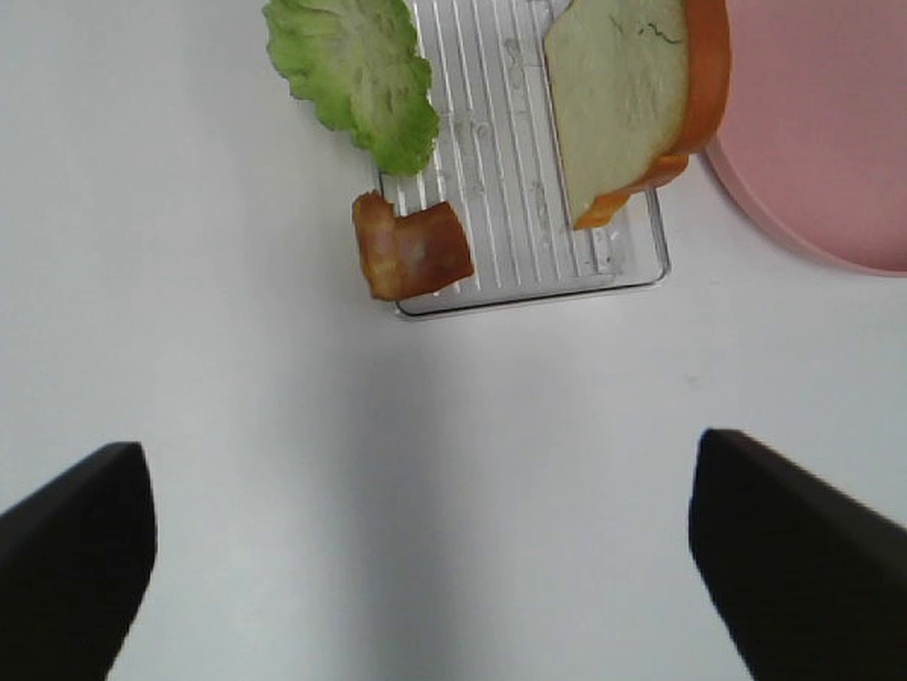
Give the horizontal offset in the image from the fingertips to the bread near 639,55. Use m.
I'd say 0.094 m right.
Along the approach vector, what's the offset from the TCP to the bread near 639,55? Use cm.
About 22.3 cm, forward only.
